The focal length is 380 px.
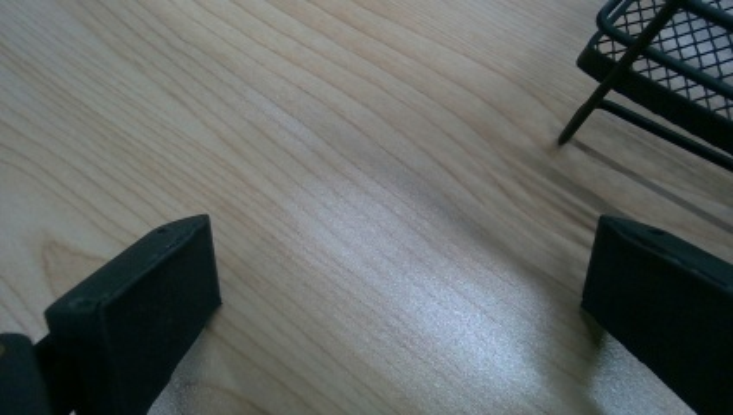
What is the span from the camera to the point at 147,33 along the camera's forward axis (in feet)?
0.46

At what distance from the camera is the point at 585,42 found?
5.41 inches

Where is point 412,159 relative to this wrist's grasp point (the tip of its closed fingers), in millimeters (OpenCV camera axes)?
(5, -21, 2)

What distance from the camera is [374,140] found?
0.387ft

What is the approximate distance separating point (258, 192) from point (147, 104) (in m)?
0.05

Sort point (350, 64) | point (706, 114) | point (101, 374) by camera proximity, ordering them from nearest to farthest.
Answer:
point (101, 374) < point (706, 114) < point (350, 64)

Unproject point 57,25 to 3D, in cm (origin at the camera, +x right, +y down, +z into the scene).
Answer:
(-11.7, -6.9, 14.2)

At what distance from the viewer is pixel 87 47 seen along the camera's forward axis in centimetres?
13.7

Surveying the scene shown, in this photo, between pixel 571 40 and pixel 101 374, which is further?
pixel 571 40

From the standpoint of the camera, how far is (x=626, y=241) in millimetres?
72

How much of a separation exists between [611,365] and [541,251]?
3.1cm

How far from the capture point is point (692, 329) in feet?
0.20

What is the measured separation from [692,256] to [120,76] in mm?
166

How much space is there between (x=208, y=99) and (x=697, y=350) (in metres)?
0.14

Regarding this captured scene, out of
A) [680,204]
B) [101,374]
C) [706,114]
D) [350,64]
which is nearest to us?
[101,374]

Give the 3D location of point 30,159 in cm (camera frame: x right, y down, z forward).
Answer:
(-10.4, -1.5, 11.5)

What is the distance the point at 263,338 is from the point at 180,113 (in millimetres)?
79

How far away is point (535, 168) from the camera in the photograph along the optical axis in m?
0.11

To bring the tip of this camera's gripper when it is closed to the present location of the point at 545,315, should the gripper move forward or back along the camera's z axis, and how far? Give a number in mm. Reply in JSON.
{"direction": "back", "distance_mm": 18}

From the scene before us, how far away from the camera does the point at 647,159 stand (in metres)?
0.12

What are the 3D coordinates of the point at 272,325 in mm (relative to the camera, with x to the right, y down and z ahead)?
(-23, 30, 94)

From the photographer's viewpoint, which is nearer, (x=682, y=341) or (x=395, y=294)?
(x=682, y=341)

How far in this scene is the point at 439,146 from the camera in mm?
117

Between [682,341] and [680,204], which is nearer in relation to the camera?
[682,341]

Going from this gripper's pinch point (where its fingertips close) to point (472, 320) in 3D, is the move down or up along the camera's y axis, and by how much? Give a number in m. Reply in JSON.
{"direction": "down", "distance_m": 0.022}

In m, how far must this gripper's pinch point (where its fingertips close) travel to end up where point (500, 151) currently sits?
0.04

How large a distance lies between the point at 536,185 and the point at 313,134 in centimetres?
7.0
